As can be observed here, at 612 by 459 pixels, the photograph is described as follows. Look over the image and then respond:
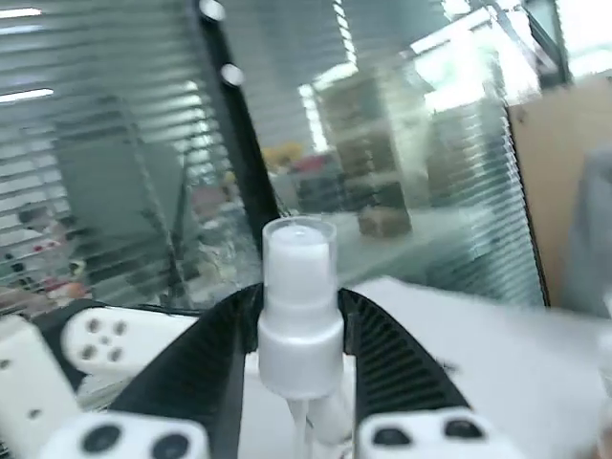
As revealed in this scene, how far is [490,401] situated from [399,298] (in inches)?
11.36

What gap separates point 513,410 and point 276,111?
1.979 feet

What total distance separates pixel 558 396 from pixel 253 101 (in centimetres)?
62.7

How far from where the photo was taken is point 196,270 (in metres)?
0.736

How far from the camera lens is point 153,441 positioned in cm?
6.9

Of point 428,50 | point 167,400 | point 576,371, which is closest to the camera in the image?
point 167,400

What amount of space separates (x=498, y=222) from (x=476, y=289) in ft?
0.600

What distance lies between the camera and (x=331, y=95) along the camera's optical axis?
2.784 ft

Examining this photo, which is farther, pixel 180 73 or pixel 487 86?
pixel 487 86

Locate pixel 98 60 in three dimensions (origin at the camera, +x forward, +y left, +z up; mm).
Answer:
(652, 324, 255)

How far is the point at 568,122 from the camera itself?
1.144m

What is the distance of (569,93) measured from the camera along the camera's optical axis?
1.142m

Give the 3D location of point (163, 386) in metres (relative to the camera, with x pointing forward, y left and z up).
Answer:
(0.088, 0.031, -0.032)

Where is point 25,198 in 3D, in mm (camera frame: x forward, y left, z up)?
(624, 416, 45)

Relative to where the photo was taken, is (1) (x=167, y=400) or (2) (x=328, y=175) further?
(2) (x=328, y=175)

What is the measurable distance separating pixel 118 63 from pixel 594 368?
0.745 m

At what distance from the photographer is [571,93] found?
1.148m

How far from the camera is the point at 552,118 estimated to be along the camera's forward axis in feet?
3.651

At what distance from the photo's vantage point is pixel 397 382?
0.302ft

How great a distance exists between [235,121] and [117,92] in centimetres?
18.5

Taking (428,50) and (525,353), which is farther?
(428,50)

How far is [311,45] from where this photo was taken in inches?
31.97

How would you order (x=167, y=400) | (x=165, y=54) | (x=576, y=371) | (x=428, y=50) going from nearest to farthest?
(x=167, y=400)
(x=576, y=371)
(x=165, y=54)
(x=428, y=50)
